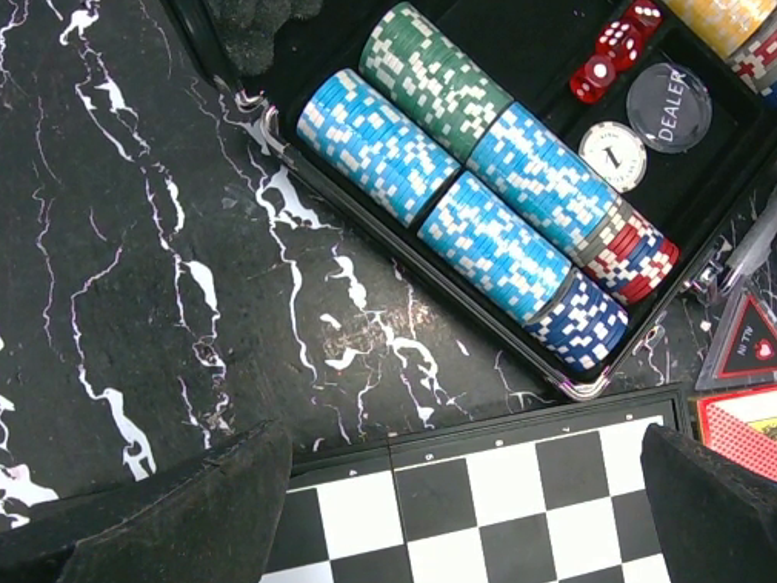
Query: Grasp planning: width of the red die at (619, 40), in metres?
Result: approximately 0.023 metres
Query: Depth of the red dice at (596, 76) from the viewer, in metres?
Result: approximately 0.310 metres
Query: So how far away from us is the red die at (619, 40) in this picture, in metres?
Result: approximately 0.311 metres
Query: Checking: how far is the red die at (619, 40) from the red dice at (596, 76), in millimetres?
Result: approximately 23 millimetres
